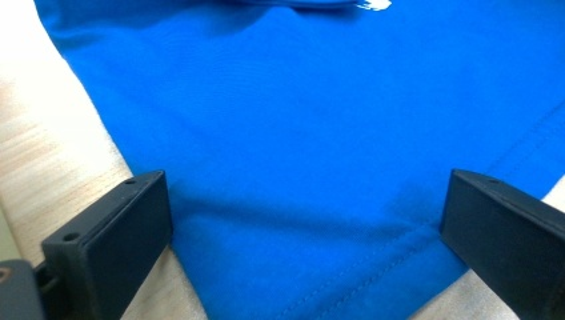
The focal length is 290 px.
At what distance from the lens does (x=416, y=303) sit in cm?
8.8

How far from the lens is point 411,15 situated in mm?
150

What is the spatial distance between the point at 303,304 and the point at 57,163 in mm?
103

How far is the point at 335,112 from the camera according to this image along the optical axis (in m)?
0.120

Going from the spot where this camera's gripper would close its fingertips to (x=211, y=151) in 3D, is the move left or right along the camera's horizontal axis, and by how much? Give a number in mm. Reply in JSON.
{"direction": "left", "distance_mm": 33}

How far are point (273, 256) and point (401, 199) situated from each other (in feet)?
0.162

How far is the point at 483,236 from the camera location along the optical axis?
0.233 ft

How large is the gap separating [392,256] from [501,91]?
3.67 inches

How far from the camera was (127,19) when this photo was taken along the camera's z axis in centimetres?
12.7

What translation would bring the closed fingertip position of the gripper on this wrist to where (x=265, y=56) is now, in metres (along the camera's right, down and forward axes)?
(-0.017, -0.051, 0.008)

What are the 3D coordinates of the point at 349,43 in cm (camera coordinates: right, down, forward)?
(3.2, -5.6, 13.8)

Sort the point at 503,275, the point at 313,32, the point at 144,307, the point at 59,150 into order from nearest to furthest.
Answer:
the point at 503,275
the point at 144,307
the point at 59,150
the point at 313,32

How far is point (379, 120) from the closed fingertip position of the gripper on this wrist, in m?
0.039

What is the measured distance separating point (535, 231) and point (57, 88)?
0.172 m

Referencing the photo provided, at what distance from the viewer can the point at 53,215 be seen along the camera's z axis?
100mm

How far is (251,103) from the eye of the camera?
0.107m

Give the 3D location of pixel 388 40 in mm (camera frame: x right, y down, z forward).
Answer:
(52, -58, 140)

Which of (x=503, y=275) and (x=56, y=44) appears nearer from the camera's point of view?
(x=503, y=275)

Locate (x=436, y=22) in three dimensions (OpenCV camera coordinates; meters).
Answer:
(0.079, -0.071, 0.148)

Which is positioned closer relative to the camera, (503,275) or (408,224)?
(503,275)

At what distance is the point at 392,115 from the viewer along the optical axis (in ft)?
0.394

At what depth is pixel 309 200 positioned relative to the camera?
90 mm

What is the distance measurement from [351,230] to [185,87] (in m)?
0.080

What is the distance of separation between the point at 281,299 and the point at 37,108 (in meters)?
0.126

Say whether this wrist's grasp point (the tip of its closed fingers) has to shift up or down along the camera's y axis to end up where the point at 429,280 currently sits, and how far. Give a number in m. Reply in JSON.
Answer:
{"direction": "down", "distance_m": 0.030}

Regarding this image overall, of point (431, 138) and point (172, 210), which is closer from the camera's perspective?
point (172, 210)

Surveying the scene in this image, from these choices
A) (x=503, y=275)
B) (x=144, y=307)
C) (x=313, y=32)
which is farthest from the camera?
(x=313, y=32)
